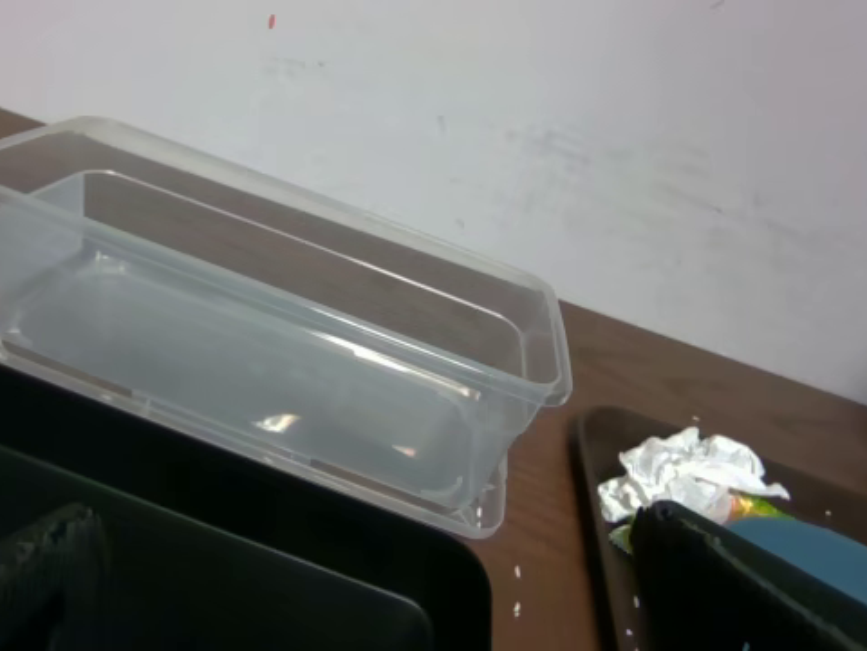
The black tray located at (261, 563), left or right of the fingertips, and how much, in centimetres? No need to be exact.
5 left

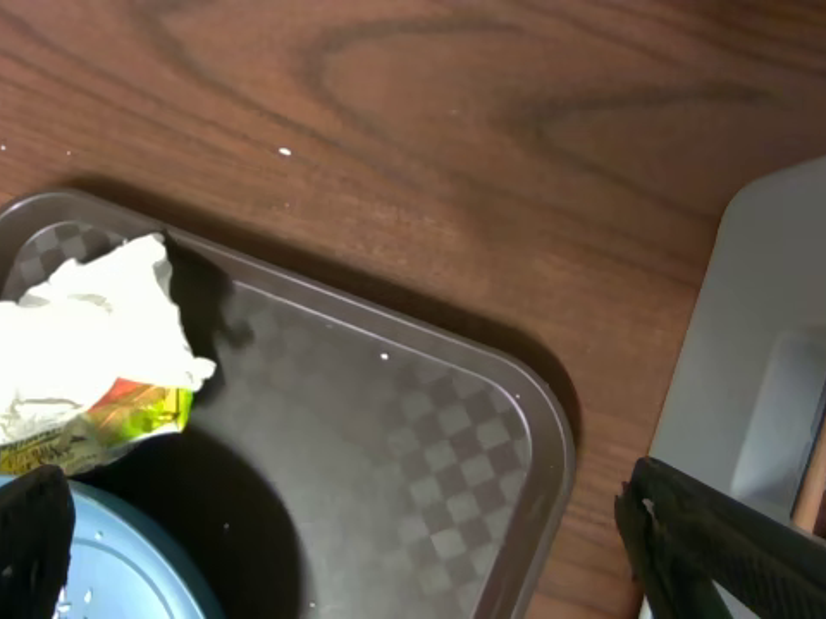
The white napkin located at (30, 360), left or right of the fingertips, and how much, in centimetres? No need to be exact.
14 left

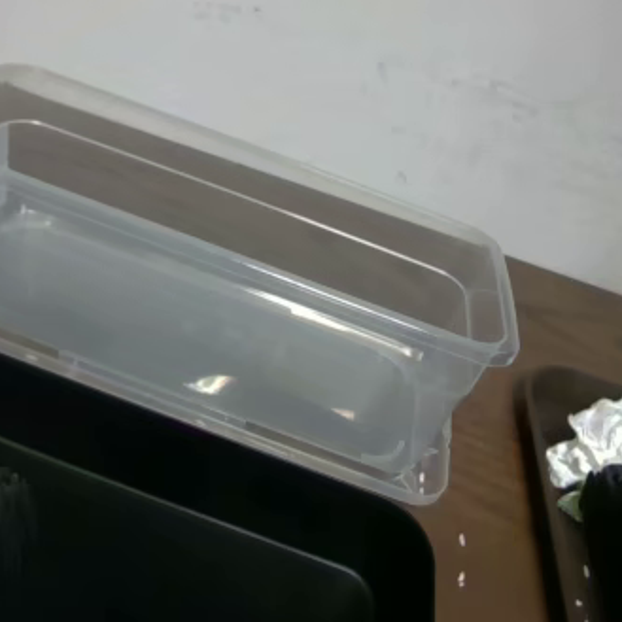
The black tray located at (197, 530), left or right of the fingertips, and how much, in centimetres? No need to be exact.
5 left

